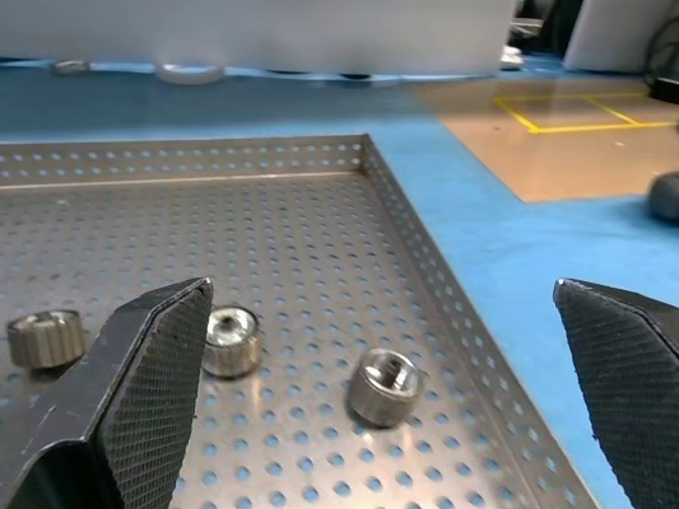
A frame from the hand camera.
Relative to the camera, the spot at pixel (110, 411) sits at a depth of 6 cm.
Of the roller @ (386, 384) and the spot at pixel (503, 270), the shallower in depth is the roller @ (386, 384).
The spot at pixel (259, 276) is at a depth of 36 cm.
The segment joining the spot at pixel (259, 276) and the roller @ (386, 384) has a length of 14 cm.
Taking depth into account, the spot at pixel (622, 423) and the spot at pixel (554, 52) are 101 cm apart.
